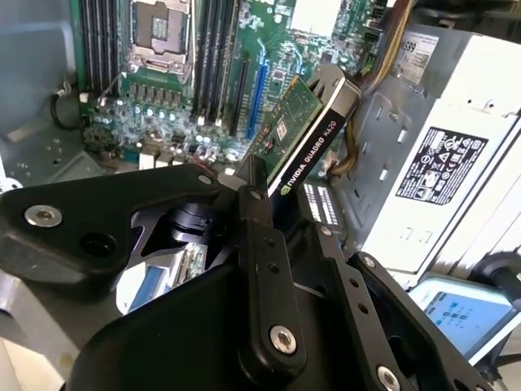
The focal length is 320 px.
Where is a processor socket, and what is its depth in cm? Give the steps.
Location: (161, 22)
Opposite edges: (132, 41), (190, 41)
Size in the image = 190 - 132 = 58 px
Physical size ≈ 6.3 cm
Depth = focal length * physical size / size in the image = 320 * 6.3 / 58 = 34.8 cm
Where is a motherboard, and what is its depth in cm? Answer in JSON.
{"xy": [183, 77], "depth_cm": 36.5}
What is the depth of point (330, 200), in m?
0.40
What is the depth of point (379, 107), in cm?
33.0
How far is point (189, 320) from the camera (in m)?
0.07
